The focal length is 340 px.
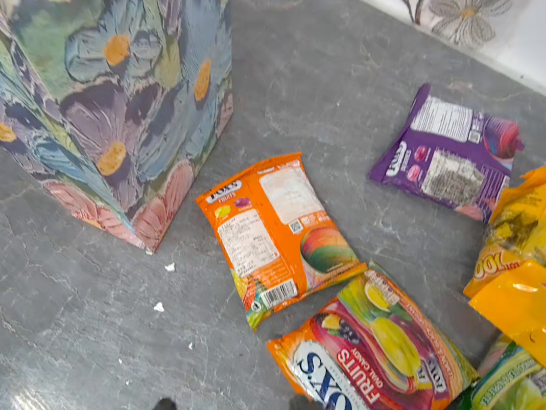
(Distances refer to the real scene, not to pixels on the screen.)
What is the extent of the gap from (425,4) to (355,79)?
18.9cm

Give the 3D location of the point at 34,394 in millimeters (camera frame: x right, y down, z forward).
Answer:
(-224, 167, 293)

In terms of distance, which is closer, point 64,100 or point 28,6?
point 28,6

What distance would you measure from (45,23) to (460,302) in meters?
0.417

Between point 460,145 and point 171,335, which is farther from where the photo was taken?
point 460,145

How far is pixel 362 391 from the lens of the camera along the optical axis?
30.3 cm

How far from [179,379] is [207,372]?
0.027 metres

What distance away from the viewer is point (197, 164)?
40.0 centimetres

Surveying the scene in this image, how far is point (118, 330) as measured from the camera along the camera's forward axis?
32.8 centimetres

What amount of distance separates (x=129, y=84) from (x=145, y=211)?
131 millimetres

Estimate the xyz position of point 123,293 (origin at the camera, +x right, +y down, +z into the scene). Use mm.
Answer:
(-158, 88, 344)

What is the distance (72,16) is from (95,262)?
0.261 metres

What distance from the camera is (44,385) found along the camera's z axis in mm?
297

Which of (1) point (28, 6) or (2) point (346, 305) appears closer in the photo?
(1) point (28, 6)

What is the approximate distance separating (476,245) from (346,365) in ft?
0.699

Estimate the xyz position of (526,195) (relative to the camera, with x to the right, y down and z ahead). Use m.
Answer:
(0.252, -0.008, 0.386)

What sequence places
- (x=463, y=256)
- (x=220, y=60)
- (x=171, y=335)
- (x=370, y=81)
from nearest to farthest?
(x=171, y=335)
(x=220, y=60)
(x=463, y=256)
(x=370, y=81)

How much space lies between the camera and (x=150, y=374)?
31.5 centimetres

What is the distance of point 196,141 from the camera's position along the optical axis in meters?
0.368

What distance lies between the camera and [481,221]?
431 millimetres

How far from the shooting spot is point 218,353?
0.331m

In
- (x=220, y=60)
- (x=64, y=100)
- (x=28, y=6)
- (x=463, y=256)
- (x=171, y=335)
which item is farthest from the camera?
(x=463, y=256)

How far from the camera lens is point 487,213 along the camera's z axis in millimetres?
423
